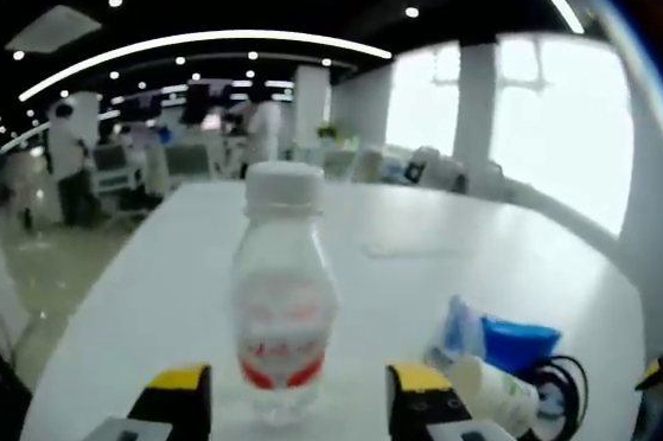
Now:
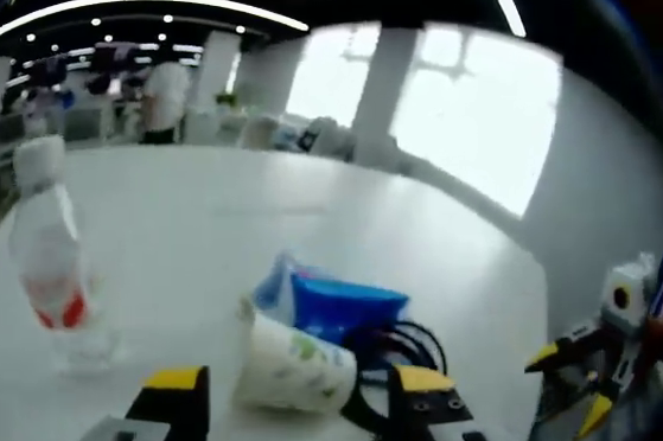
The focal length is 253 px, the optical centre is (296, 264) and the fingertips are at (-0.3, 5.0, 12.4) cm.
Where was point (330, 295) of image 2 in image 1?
[507, 335]
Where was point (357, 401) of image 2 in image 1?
[530, 429]
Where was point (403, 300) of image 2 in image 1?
[558, 336]
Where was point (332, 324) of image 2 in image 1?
[509, 361]
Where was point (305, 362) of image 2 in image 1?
[511, 397]
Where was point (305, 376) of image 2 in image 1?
[510, 410]
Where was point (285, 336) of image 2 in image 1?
[498, 376]
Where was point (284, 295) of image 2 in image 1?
[469, 337]
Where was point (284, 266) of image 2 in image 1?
[460, 309]
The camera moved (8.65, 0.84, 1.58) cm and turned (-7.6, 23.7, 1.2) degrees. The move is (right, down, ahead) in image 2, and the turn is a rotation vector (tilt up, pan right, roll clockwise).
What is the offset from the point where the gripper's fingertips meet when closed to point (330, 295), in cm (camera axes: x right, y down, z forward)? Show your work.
Same point in image 1: (507, 335)
Lens distortion: too large to triangulate
Depth by eye ≈ 23.0 cm
Right of the camera = (x - centre x) × depth / focal length = (330 - 296) × 23.0 / 253 = 3.1 cm
Down from the camera = (y - centre y) × depth / focal length = (295 - 264) × 23.0 / 253 = 2.8 cm
Offset = (right, down, depth) - fingertips = (3.1, 2.8, 23.0) - (-0.3, 5.0, 12.4) = (3.4, -2.2, 10.6) cm
Between the fingers? no
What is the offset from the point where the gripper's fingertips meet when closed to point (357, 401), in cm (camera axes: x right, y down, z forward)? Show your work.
Same point in image 1: (530, 429)
Lens distortion: too large to triangulate
Depth by eye ≈ 18.2 cm
Right of the camera ≈ 5.0 cm
Down from the camera ≈ 11.2 cm
Offset = (right, down, depth) - fingertips = (5.0, 11.2, 18.2) - (-0.3, 5.0, 12.4) = (5.3, 6.2, 5.8) cm
Between the fingers? no
